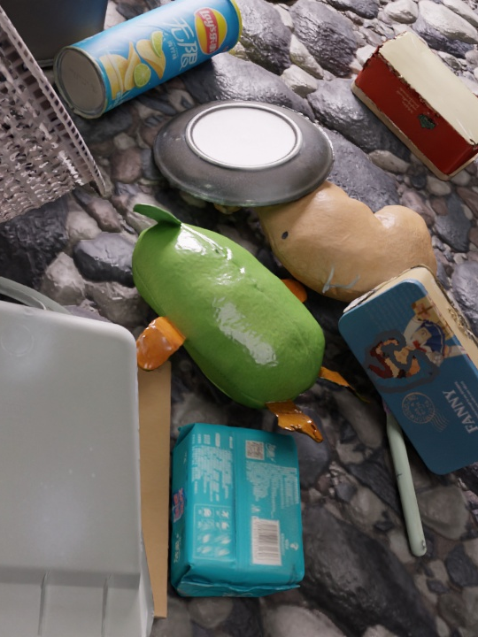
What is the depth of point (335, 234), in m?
0.742
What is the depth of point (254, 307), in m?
0.632
